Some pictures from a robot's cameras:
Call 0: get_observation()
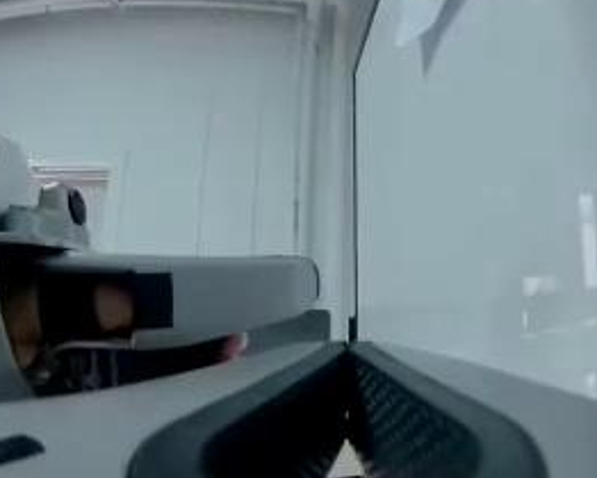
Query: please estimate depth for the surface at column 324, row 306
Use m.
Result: 1.72 metres
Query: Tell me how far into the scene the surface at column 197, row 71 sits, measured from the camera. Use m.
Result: 1.83 metres
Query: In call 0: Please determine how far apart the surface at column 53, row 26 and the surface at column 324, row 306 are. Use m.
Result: 2.54 metres
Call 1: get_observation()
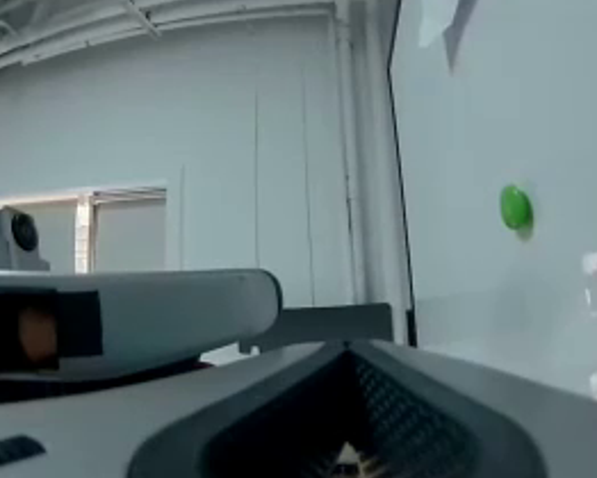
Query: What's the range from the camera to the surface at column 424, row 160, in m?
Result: 0.47 metres
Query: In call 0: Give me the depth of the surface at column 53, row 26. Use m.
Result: 1.87 metres
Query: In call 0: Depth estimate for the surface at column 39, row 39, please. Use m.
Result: 1.87 metres
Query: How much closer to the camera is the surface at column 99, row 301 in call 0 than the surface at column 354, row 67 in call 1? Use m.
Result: 1.68 metres
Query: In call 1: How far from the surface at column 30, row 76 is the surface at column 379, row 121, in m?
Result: 2.77 metres
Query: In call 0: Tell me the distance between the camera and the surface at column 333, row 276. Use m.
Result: 1.72 metres
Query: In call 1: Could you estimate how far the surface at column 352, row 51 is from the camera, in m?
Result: 1.81 metres
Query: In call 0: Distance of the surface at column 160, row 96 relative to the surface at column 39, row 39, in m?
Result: 1.13 metres
